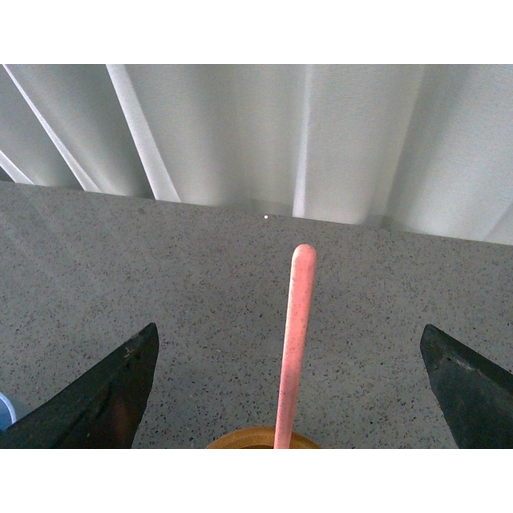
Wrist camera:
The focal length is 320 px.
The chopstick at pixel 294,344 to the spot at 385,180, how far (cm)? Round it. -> 30 centimeters.
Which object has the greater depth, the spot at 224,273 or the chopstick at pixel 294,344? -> The spot at 224,273.
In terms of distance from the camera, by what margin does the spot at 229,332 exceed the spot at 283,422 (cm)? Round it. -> 19 centimeters.
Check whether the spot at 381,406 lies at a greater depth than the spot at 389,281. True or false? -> False.
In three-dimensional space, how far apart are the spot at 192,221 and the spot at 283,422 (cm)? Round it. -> 33 centimeters.
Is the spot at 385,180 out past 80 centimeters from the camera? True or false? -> False.
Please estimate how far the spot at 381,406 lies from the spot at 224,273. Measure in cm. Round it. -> 20 centimeters.
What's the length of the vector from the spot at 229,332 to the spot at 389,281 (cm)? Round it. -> 17 centimeters.
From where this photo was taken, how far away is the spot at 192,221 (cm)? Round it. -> 42 centimeters.
